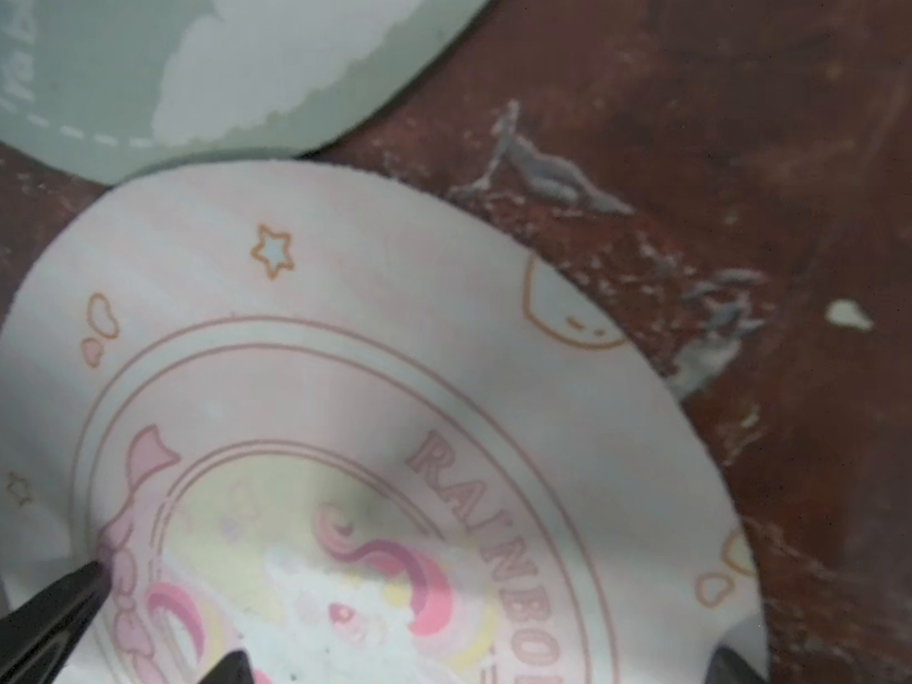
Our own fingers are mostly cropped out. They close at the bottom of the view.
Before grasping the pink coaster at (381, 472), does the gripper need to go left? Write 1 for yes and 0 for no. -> 1
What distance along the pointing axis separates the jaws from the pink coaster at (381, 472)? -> The pink coaster at (381, 472): 0.9 in.
